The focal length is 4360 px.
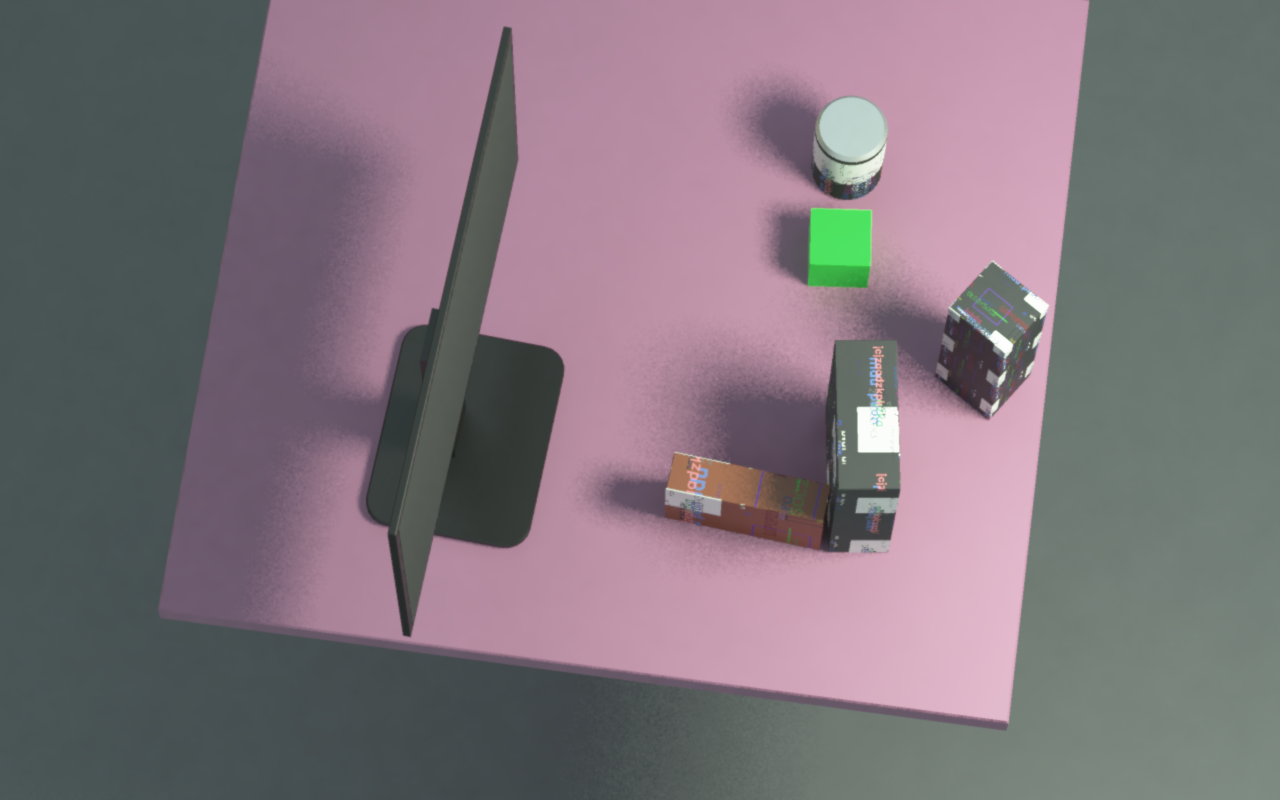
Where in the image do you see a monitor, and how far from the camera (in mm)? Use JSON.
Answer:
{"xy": [466, 389], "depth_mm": 4324}

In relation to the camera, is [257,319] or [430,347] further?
[257,319]

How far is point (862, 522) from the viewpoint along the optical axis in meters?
4.32

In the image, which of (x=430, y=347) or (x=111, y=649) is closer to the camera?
(x=430, y=347)

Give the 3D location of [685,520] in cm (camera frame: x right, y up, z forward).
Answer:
(4.6, -12.2, 441.3)

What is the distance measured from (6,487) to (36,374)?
14.9cm

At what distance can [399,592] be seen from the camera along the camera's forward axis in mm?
4105

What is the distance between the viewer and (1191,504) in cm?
527.3

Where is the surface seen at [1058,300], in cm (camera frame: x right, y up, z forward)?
(51.5, 12.2, 536.3)

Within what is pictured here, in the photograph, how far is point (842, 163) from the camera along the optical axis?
4.45m

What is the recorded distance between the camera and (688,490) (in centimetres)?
433.3

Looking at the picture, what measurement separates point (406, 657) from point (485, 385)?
820 mm

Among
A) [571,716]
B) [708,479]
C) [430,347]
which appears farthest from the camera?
[571,716]

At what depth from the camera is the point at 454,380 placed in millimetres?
4189

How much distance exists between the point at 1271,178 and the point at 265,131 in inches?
57.33

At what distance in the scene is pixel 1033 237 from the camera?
4.53m

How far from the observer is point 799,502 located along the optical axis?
14.204ft

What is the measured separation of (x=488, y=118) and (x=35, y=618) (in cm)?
137.8

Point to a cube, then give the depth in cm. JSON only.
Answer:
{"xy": [839, 248], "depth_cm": 445.5}
